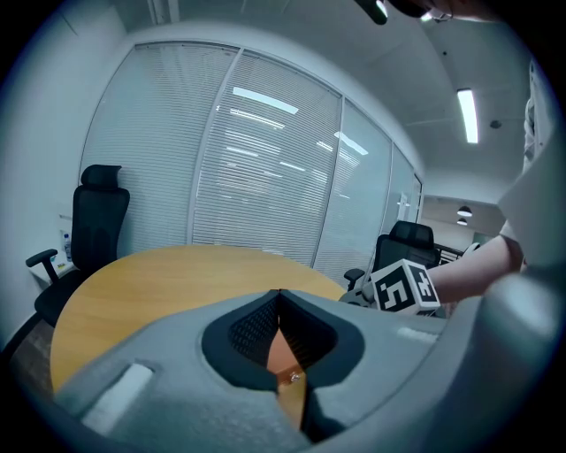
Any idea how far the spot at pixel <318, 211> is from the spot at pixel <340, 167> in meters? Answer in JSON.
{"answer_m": 0.493}
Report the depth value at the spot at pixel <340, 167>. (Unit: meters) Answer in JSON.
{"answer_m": 1.195}
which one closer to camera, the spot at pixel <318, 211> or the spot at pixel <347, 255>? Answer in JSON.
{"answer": "spot at pixel <318, 211>"}
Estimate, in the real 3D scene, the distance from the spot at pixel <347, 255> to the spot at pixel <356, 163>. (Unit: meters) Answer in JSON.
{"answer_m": 1.051}
